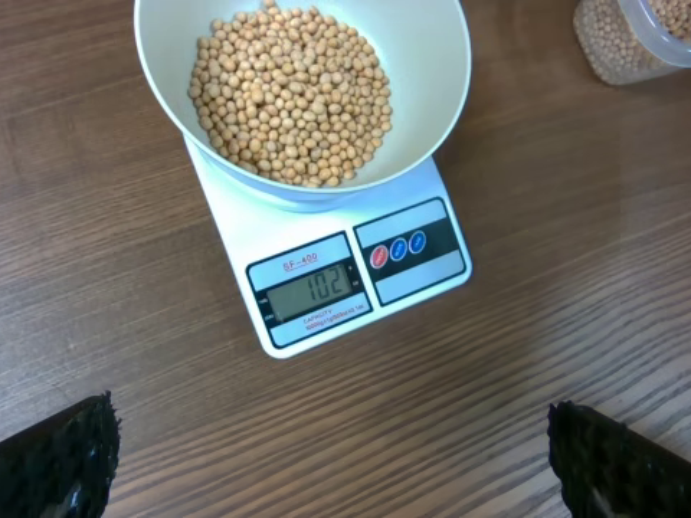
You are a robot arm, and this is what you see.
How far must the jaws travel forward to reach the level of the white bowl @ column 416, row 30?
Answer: 238 millimeters
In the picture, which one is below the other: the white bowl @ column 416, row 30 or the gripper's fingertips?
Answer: the gripper's fingertips
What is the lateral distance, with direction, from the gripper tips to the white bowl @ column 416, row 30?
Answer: 42 millimeters to the right
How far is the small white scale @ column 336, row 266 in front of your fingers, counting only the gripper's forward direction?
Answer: 196 millimeters
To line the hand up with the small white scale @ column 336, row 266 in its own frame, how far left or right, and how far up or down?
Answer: 6 millimeters to the left, 64 millimeters down
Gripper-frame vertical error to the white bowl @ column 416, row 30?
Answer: 73 millimeters up
